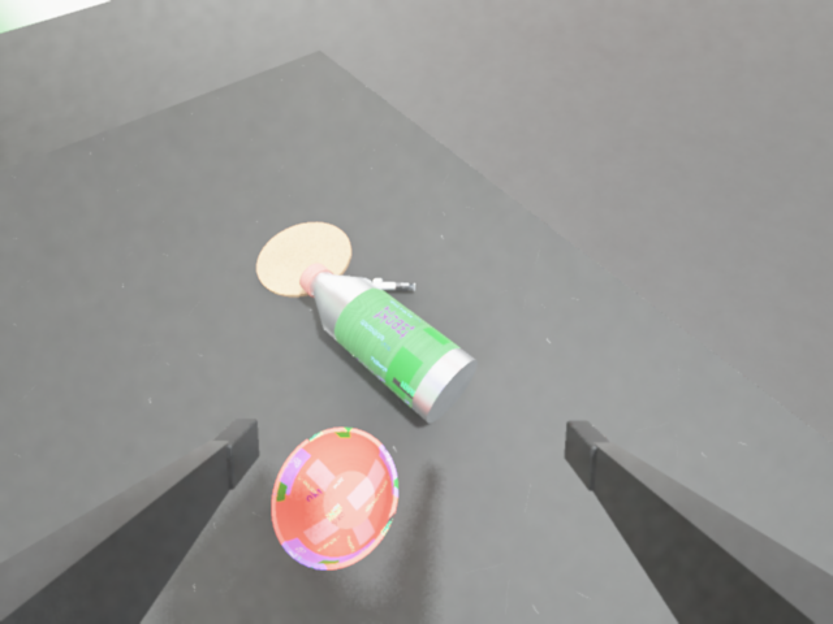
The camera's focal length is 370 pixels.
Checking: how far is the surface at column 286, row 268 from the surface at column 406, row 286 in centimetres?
13.5cm
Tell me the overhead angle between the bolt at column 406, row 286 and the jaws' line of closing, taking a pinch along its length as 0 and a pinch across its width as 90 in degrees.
5°
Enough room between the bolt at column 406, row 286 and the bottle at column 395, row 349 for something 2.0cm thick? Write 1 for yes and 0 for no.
0
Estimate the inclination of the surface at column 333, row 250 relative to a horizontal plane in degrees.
0°
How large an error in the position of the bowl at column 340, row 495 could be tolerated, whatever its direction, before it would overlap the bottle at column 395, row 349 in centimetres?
3.5cm
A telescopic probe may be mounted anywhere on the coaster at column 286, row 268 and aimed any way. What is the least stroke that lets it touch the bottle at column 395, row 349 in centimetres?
1.2cm
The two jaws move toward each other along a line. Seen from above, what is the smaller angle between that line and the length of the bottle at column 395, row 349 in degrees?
43°
